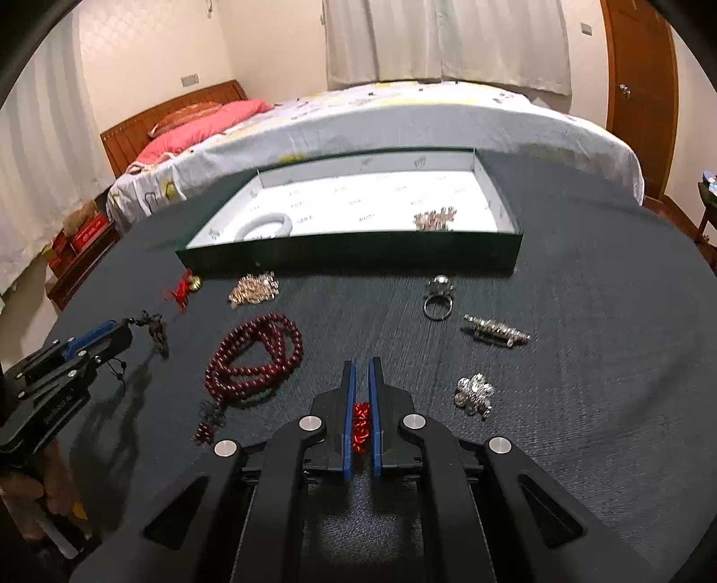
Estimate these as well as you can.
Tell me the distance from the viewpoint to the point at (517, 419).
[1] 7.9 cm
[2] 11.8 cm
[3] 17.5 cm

2

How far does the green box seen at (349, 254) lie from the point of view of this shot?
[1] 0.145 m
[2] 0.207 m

2

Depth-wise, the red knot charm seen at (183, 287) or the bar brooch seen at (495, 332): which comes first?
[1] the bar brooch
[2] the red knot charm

1

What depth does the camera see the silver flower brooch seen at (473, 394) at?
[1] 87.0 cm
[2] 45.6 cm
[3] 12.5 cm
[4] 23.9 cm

3

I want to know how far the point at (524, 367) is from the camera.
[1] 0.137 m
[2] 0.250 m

1

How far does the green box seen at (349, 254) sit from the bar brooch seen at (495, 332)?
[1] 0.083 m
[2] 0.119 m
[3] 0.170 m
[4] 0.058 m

2

